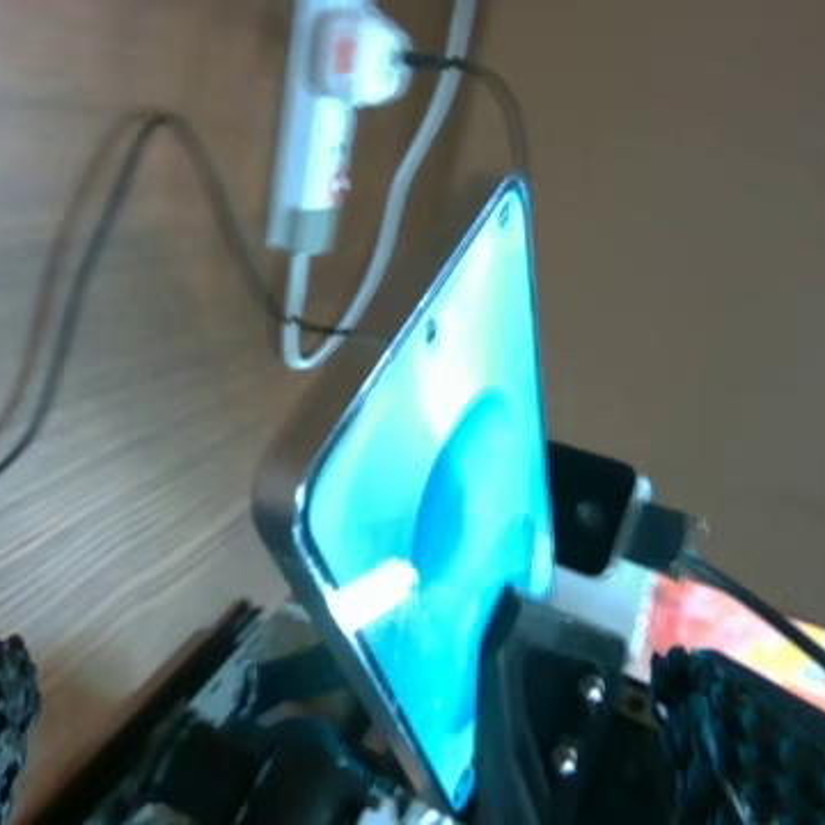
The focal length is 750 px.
Question: How far do the arm's fingertips sit from the phone seen at (x=399, y=480)? [cm]
Answer: 2.7cm

